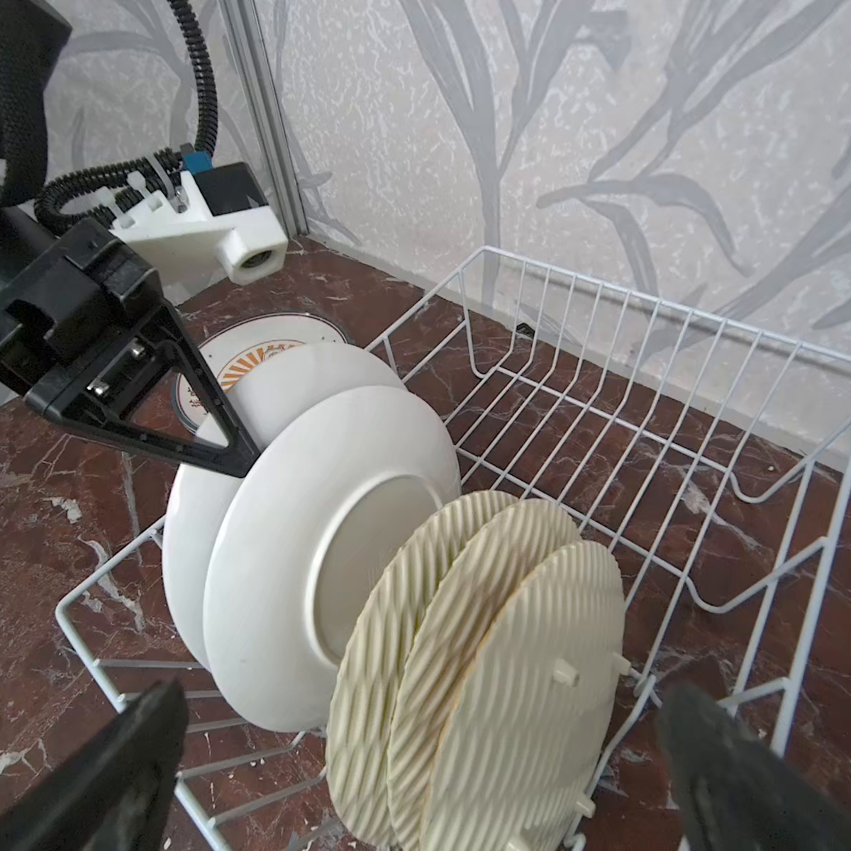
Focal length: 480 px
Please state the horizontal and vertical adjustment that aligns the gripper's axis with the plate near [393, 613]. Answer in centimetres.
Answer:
Aligning the claw with the plate near [393, 613] in gripper coordinates takes 1.2 cm to the left and 7.0 cm down.
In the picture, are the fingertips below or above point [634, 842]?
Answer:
In the picture, the fingertips are above point [634, 842].
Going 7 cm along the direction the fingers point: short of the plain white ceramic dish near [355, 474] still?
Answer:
yes
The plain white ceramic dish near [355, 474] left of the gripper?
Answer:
yes
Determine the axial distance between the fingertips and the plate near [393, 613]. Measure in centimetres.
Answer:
The plate near [393, 613]: 8.9 cm.
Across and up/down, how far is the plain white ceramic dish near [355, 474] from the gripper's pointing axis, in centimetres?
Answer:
Go 3.5 cm to the left and 4.7 cm down.
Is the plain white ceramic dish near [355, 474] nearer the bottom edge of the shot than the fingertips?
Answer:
No.
